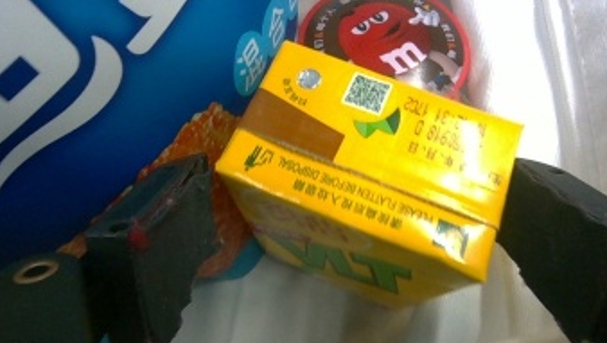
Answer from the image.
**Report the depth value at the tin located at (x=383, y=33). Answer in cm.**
14.2 cm

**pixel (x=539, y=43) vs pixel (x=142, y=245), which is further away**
Pixel (x=539, y=43)

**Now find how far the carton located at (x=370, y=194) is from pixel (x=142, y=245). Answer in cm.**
4.9 cm

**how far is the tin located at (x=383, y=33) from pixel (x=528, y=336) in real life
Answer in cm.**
14.2 cm

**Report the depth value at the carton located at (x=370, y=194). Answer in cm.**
8.9 cm

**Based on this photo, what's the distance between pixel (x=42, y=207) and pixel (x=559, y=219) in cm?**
9.8 cm

